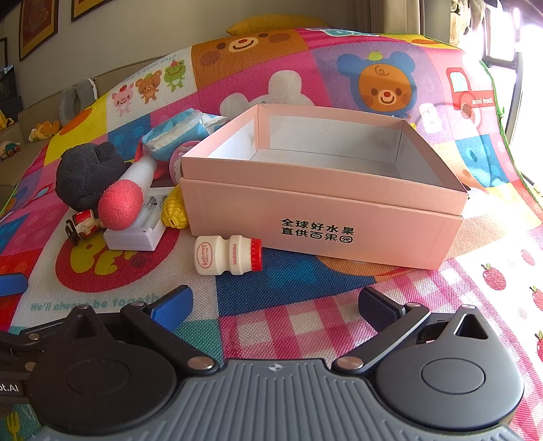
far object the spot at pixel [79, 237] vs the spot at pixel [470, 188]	spot at pixel [470, 188]
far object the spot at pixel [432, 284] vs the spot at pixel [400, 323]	spot at pixel [432, 284]
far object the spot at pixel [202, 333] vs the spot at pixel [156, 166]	spot at pixel [156, 166]
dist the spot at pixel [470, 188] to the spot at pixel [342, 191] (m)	0.267
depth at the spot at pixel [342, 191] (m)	0.144
